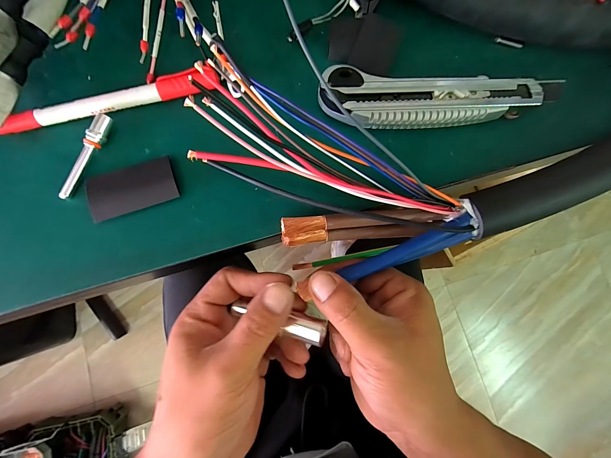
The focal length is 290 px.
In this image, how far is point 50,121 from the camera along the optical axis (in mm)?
184

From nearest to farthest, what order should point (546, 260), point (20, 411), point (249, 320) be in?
point (249, 320) < point (20, 411) < point (546, 260)

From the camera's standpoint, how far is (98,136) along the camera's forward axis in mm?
182

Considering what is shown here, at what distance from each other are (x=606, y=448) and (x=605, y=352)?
31.4cm

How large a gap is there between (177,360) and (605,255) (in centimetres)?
150.1

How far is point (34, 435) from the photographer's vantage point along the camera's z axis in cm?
76.4

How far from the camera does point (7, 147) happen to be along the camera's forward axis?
0.601 feet

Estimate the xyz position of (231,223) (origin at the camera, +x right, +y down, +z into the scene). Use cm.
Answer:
(-4.8, -0.3, 18.7)

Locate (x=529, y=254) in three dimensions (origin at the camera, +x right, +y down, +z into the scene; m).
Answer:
(0.816, 0.094, 1.053)

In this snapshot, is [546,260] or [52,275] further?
[546,260]

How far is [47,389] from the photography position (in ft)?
2.901

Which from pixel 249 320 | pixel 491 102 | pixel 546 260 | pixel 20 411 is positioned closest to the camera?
pixel 249 320

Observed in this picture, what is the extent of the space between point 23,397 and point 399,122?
1.281 meters

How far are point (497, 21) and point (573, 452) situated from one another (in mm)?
1425

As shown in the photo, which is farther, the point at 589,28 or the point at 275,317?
the point at 589,28

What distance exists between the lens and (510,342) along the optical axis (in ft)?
3.295

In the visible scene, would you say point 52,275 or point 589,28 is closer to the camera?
point 52,275

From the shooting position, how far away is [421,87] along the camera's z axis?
193mm

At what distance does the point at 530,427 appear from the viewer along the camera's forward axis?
0.981 meters

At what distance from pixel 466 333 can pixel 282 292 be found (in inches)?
41.53

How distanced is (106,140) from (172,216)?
0.217 ft

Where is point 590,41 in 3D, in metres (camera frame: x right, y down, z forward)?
(0.212, -0.139, 0.215)

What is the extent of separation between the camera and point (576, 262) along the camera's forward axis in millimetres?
1064
